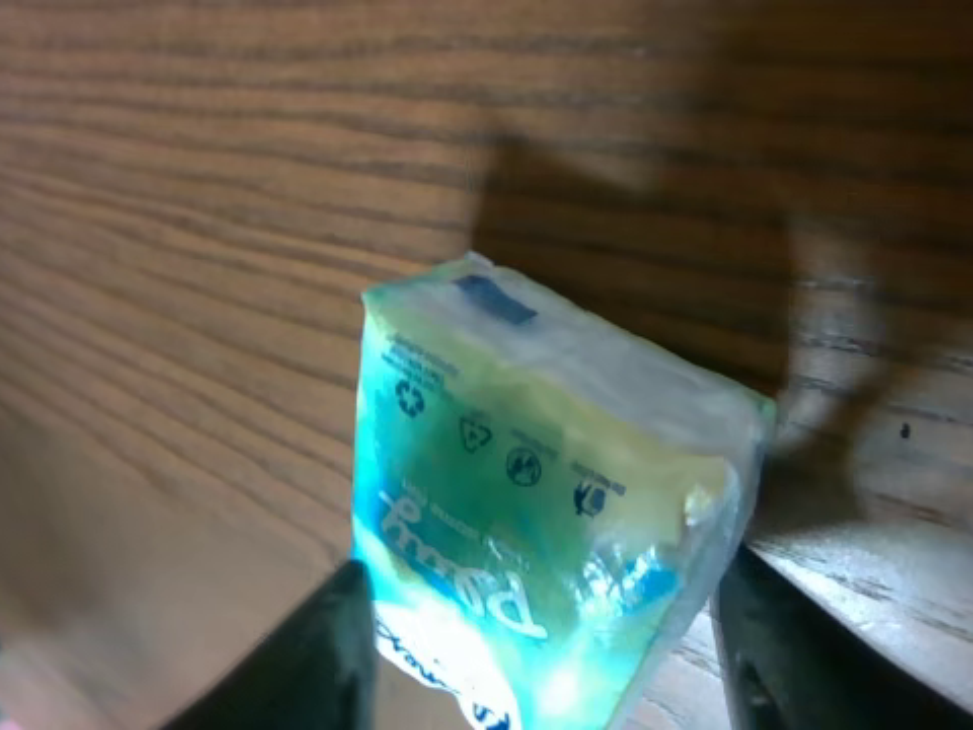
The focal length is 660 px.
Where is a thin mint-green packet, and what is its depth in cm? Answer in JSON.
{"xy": [558, 453], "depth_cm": 7.7}
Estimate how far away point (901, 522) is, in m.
0.090
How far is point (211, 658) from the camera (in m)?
0.254
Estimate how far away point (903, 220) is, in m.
0.075
